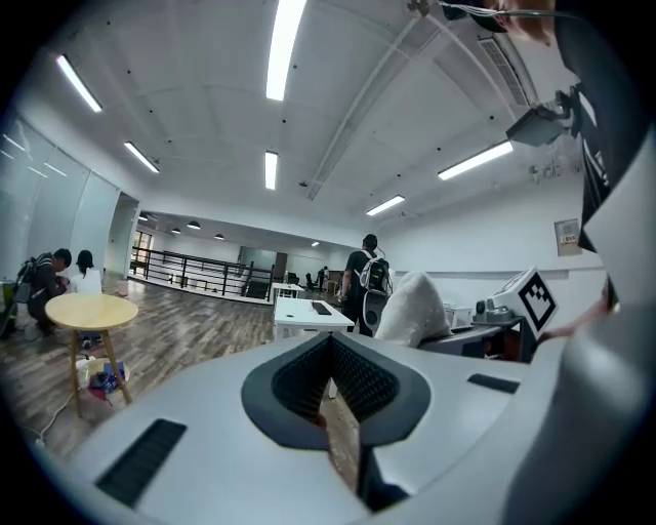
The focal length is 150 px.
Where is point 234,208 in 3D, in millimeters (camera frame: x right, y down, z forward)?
(-2630, -1427, 3867)

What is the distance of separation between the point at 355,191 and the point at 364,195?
29.7cm

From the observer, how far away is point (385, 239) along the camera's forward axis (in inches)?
207.79

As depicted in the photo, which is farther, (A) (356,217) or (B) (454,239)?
(A) (356,217)

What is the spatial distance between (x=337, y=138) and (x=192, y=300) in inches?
181.62

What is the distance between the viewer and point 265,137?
253.9 centimetres

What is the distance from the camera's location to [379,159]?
270.4 centimetres

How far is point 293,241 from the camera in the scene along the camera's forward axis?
5382 mm

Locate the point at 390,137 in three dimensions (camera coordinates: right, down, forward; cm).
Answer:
(106.1, -207.8, 214.8)

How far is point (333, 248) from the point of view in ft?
18.018

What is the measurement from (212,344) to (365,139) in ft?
12.830

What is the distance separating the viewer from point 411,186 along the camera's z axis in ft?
10.424

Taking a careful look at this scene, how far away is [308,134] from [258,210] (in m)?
2.517

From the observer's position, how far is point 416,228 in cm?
408.2

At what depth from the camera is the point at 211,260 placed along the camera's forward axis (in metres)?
3.710

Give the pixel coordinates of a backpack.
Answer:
(368, 281)

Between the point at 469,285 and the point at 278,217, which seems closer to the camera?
the point at 469,285

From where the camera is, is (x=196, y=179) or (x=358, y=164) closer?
(x=358, y=164)
